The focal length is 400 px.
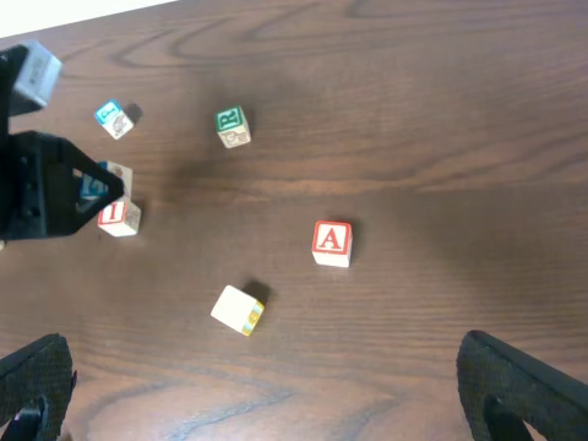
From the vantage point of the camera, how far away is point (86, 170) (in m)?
0.268

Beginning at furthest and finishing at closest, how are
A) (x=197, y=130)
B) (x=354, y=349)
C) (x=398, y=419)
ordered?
1. (x=197, y=130)
2. (x=354, y=349)
3. (x=398, y=419)

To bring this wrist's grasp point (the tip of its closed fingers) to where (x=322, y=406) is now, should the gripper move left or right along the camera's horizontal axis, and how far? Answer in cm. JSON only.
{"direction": "right", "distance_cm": 3.1}

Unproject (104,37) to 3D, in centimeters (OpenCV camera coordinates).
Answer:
(-28.8, -27.9, 57.6)

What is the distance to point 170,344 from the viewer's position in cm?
36.3

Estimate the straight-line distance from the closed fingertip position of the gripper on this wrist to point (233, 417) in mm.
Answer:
271

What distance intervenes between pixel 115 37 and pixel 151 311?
1.415 feet

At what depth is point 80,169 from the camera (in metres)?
0.261

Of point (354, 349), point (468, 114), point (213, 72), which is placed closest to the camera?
point (354, 349)

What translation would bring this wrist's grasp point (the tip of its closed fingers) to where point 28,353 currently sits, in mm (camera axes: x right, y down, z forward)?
(-45, -7, -18)

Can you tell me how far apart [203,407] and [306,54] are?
40.0 cm

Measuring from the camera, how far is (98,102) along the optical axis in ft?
1.703

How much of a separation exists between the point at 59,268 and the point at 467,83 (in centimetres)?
47.8

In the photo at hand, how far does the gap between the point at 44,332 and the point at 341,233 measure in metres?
0.321

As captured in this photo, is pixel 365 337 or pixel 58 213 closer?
pixel 58 213

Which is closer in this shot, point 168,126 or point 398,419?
point 398,419

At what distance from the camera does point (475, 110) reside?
406mm

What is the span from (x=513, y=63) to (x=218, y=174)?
1.064ft

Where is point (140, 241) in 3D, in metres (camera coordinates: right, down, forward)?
(-0.165, 0.023, 0.415)

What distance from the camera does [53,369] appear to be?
84 millimetres

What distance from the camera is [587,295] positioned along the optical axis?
0.322m

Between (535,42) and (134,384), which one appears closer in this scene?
(134,384)

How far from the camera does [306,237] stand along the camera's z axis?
38.3cm

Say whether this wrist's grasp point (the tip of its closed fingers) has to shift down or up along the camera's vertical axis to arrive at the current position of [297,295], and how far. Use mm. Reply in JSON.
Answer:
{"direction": "down", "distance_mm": 33}

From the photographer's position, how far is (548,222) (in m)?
0.350

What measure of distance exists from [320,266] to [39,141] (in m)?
0.244

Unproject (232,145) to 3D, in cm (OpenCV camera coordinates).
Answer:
(-7.0, -8.4, 44.1)
